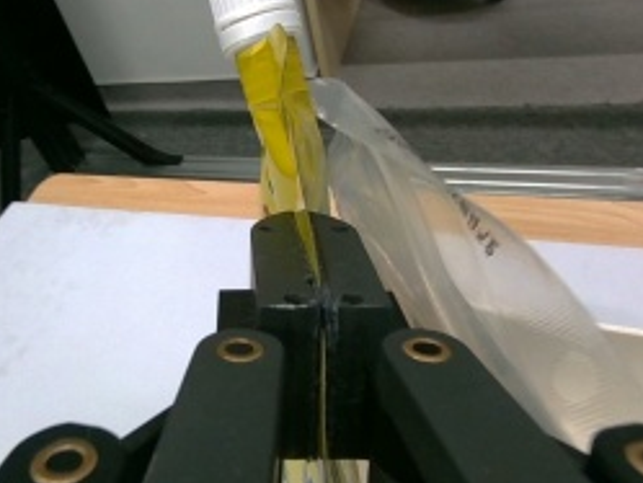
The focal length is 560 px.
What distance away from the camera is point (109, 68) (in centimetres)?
163.9

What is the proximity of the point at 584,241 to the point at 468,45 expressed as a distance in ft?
4.283

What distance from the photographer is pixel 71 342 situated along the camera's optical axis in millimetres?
435

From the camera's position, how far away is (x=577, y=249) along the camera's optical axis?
16.69 inches

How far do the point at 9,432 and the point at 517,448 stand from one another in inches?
17.07

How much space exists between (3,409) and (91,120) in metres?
1.177

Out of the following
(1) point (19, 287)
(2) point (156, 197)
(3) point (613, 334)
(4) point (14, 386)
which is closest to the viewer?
(3) point (613, 334)

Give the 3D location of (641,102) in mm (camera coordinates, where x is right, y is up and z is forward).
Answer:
(722, 320, 1366)

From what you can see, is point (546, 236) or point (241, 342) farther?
point (546, 236)

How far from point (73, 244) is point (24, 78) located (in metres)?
1.062

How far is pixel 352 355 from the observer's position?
0.083 m

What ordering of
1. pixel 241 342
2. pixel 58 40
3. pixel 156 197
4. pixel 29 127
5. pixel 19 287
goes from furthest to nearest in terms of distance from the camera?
1. pixel 29 127
2. pixel 58 40
3. pixel 156 197
4. pixel 19 287
5. pixel 241 342

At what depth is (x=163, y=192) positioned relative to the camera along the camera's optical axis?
554 mm

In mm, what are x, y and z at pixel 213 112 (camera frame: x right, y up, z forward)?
(-329, 390, 1652)

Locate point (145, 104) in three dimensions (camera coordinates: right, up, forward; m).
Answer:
(-0.560, 0.437, 1.715)

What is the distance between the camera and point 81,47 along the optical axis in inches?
62.30

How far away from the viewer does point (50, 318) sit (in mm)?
454

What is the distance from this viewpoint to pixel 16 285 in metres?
0.484

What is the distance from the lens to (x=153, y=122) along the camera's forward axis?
166.5cm

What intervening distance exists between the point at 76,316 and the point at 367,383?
0.428 metres

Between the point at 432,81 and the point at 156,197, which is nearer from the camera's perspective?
the point at 156,197

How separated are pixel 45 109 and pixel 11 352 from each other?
1.166m
